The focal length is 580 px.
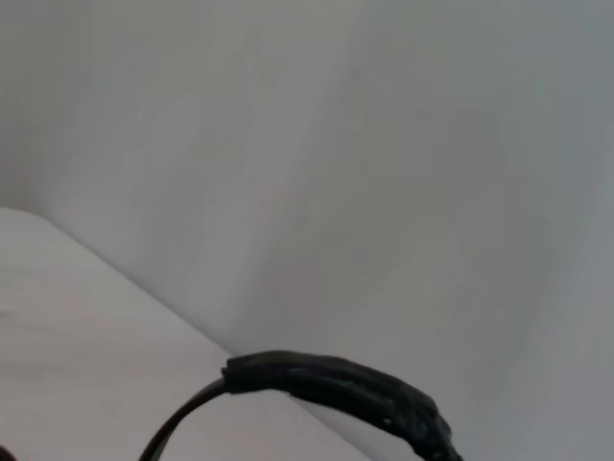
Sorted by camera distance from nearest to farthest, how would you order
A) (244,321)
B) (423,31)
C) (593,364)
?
(593,364), (423,31), (244,321)

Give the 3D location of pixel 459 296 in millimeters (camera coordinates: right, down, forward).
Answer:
(121, 53, 484)

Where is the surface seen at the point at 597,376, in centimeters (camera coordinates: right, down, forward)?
(20.3, 10.3, 42.0)

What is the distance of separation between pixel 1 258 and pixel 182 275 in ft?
0.613

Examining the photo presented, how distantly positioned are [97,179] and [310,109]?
34.9 centimetres

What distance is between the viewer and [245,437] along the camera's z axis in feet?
1.462

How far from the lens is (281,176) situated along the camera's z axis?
0.602m

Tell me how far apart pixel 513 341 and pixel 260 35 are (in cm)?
40.6

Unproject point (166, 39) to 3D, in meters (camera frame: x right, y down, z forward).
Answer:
(-0.180, -0.235, 0.717)

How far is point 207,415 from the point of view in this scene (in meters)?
0.455

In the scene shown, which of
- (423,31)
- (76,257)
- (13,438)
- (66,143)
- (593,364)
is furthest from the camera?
(66,143)

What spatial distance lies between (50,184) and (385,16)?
553mm

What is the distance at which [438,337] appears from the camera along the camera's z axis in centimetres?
49.1

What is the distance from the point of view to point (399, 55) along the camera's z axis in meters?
0.533

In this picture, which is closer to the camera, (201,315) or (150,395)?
(150,395)

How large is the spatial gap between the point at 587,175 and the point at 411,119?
15.7 cm

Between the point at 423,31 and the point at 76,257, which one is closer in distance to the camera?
the point at 423,31

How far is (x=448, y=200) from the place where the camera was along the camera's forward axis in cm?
49.6

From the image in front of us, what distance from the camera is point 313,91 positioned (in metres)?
0.587

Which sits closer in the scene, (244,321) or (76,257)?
(244,321)

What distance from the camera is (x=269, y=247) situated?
604 mm

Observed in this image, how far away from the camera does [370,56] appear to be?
55.1 cm

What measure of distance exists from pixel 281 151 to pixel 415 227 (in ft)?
0.571
